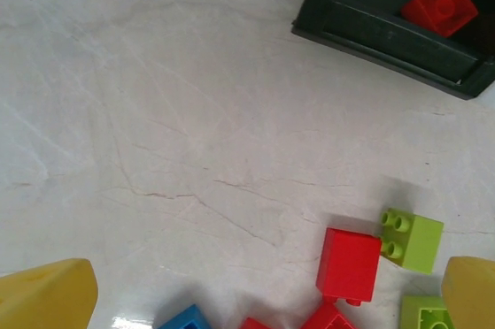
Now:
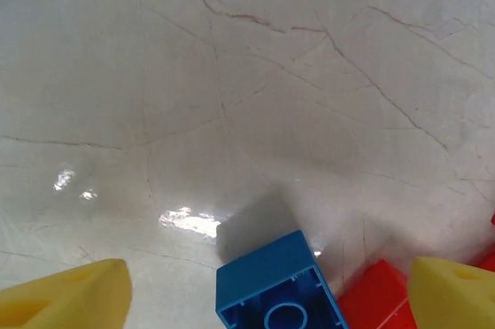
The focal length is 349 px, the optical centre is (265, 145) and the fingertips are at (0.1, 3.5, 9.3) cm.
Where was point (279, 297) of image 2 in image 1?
out of view
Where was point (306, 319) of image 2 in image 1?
out of view
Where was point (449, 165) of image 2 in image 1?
[279, 255]
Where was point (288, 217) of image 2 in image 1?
[189, 297]
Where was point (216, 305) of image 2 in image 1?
out of view
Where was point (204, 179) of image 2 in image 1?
[139, 281]
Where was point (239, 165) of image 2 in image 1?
[158, 270]
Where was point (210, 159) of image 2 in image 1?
[141, 269]
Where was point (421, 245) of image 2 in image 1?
[276, 305]
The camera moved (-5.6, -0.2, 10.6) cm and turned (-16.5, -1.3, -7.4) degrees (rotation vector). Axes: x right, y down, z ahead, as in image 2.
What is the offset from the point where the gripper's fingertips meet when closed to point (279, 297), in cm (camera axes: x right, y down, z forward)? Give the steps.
Match in image 1: out of view, so can't triangulate
Depth ≈ 10.3 cm
Right of the camera = (x − centre x) × depth ÷ focal length = (279 − 265) × 10.3 ÷ 349 = 0.4 cm
Down from the camera = (y − centre y) × depth ÷ focal length = (297 − 145) × 10.3 ÷ 349 = 4.5 cm
From the fingertips = (right, down, depth) − fingertips = (0.4, 4.5, 10.3) − (0.1, 3.5, 9.3) = (0.3, 1.0, 1.0) cm
If I closed now, would that point be between the fingertips? maybe
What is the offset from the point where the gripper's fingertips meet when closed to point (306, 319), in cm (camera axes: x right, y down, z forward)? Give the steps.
Match in image 1: out of view, so can't triangulate
Depth ≈ 10.5 cm
Right of the camera = (x − centre x) × depth ÷ focal length = (306 − 265) × 10.5 ÷ 349 = 1.2 cm
Down from the camera = (y − centre y) × depth ÷ focal length = (319 − 145) × 10.5 ÷ 349 = 5.2 cm
From the fingertips = (right, down, depth) − fingertips = (1.2, 5.2, 10.5) − (0.1, 3.5, 9.3) = (1.1, 1.7, 1.2) cm
If I closed now, would that point be between the fingertips? no
